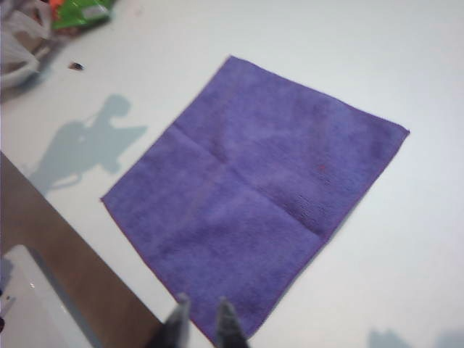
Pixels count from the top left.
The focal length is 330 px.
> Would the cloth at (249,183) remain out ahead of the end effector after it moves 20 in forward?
no
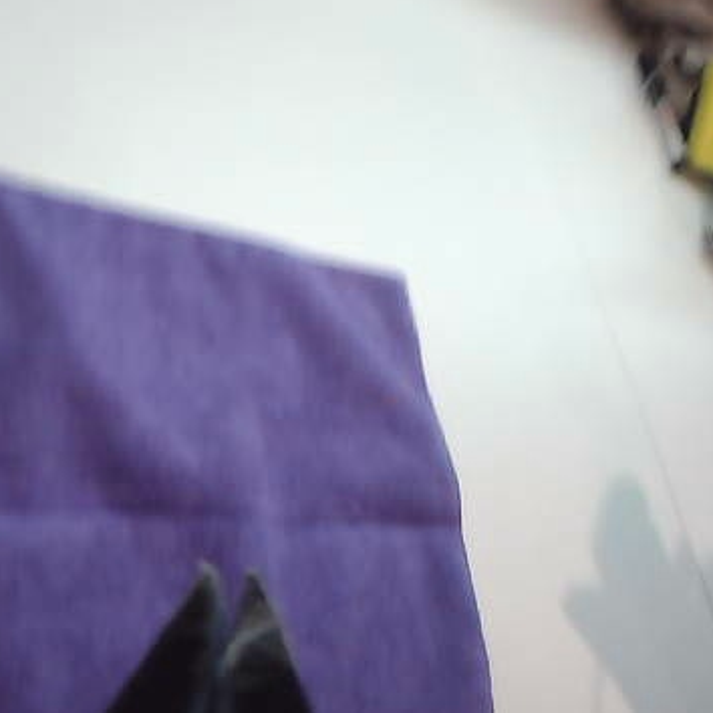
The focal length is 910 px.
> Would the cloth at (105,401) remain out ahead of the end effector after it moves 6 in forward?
yes
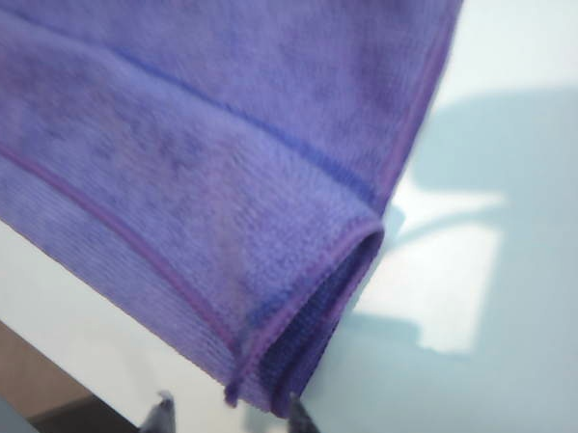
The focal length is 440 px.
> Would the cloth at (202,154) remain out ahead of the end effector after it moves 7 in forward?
no
